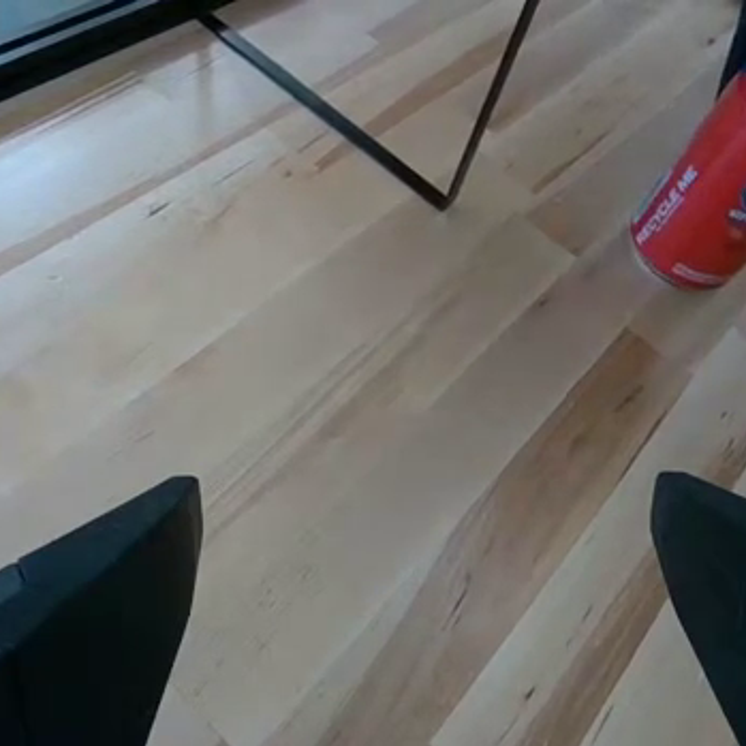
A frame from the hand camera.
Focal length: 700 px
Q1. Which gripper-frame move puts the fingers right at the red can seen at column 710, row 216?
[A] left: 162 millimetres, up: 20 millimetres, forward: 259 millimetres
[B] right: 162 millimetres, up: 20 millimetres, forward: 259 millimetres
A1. [B] right: 162 millimetres, up: 20 millimetres, forward: 259 millimetres

